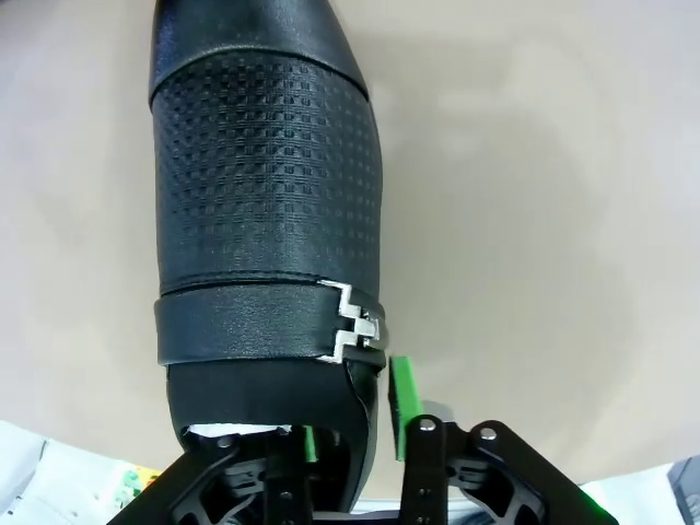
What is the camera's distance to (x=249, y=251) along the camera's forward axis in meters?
0.111

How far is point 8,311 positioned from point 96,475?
333 millimetres

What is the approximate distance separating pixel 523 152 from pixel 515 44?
0.163 ft

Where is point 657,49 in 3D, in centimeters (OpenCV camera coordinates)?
(15.4, -11.1, 13.2)

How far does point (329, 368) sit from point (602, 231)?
157 millimetres

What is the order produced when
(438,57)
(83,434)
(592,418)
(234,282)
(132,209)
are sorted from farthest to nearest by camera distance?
(83,434) > (592,418) > (132,209) > (438,57) > (234,282)

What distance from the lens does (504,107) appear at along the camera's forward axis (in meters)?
0.156

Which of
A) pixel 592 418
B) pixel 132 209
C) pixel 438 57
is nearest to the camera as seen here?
pixel 438 57

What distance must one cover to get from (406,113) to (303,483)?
0.144 m

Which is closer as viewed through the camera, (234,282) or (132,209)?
(234,282)

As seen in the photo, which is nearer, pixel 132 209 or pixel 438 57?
pixel 438 57

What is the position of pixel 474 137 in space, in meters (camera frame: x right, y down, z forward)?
(0.054, -0.059, 0.162)

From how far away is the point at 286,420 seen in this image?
107 mm

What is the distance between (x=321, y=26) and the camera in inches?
4.76

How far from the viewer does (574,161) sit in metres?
0.163

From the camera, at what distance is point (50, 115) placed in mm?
161

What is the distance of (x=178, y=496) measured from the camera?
81 mm

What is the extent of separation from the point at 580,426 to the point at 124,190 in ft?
1.066

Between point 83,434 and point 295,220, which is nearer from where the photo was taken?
point 295,220

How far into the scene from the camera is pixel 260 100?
0.113 m

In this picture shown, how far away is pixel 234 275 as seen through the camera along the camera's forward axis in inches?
4.32

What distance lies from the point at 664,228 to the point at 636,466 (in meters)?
0.237

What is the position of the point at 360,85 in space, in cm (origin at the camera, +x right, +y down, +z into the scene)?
(0.4, -6.7, 13.3)
